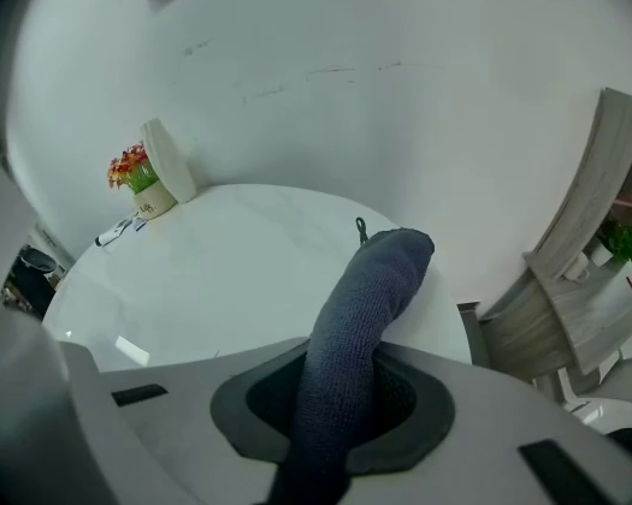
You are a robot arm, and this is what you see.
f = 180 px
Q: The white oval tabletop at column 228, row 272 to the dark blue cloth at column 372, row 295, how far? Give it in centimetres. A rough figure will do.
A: 17 centimetres
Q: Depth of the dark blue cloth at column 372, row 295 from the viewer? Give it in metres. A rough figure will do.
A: 0.09 metres
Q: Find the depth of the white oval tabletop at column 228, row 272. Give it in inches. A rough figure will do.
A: 8 inches
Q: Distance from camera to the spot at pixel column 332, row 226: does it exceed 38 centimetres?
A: No
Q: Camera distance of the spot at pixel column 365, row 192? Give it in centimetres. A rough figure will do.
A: 39 centimetres
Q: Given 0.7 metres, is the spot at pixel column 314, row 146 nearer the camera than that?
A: Yes
